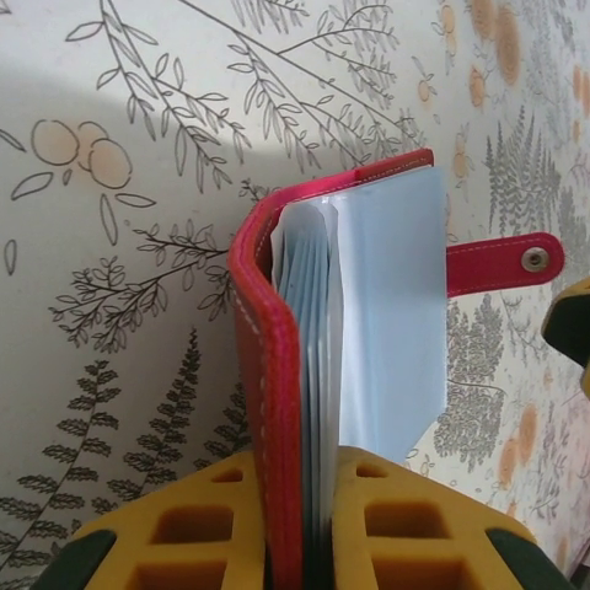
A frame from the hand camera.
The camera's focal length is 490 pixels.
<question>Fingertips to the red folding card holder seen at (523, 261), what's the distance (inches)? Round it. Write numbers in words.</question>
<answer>five inches</answer>
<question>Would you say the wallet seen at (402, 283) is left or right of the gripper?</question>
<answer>right</answer>
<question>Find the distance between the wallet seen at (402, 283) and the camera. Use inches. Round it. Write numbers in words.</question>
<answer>six inches</answer>
